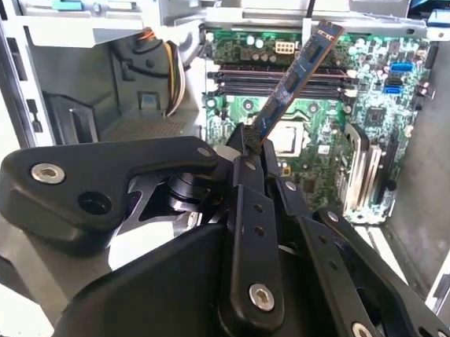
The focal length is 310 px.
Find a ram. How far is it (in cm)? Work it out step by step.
Position in the image: (300, 74)
Edges: (259, 131), (333, 24)
Size in pixels = √((333 − 259)² + (131 − 24)²) = 130 px
Actual size ≈ 5.9 cm
Distance = focal length × actual size ÷ size in pixels = 310 × 5.9 ÷ 130 = 14.1 cm
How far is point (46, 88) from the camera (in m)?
0.22
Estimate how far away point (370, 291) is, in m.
0.09
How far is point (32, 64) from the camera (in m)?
0.20
